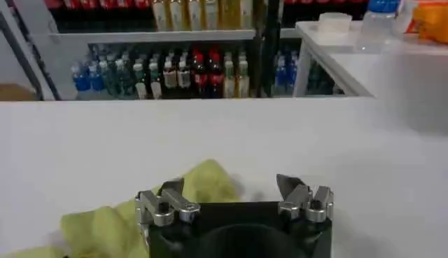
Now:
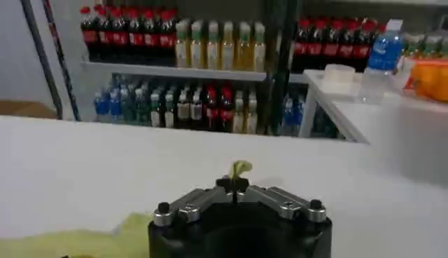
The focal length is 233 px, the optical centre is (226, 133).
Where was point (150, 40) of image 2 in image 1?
[123, 1]
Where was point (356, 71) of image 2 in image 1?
[353, 19]
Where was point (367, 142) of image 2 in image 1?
[371, 95]
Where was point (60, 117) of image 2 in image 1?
[41, 98]
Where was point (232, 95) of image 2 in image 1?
[221, 58]
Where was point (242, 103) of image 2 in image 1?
[232, 65]
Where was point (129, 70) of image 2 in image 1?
[105, 39]
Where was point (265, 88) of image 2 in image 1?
[255, 47]
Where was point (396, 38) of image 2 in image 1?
out of view
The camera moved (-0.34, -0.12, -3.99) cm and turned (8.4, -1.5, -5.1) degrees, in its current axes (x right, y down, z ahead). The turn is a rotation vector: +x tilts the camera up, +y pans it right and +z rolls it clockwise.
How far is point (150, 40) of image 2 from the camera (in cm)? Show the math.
In image 1: (123, 1)
Lens distortion: small
With the camera's turn undone = (123, 1) rotated by (-8.4, 1.5, 5.1) degrees = (147, 37)
Shift in x = 147 - 150 = -3 px, too small to triangulate
Estimated depth: about 105.2 cm
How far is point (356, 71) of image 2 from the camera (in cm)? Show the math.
In image 1: (353, 19)
Lens distortion: small
With the camera's turn undone = (353, 19) rotated by (-8.4, 1.5, 5.1) degrees = (362, 69)
Shift in x = 362 - 356 = 6 px, too small to triangulate
Estimated depth: about 109.5 cm
